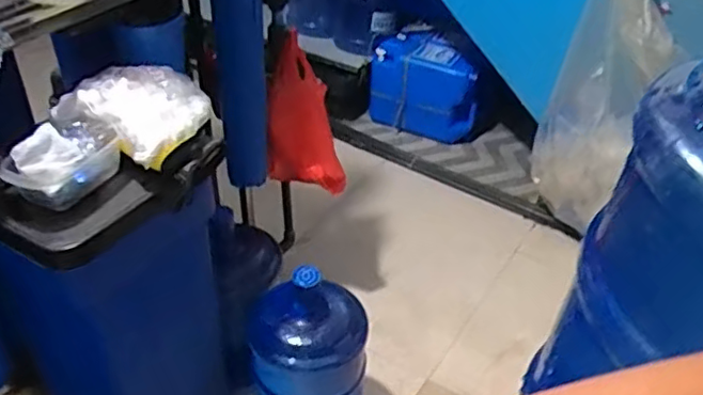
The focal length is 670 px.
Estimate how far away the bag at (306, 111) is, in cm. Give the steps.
Endpoints: (294, 30), (330, 193)
Physical size ~ 40.2 cm
Size in the image = sqrt((330 - 294)**2 + (193 - 30)**2) = 167 px
Depth = focal length * physical size / size in the image = 670 * 40.2 / 167 = 161.3 cm
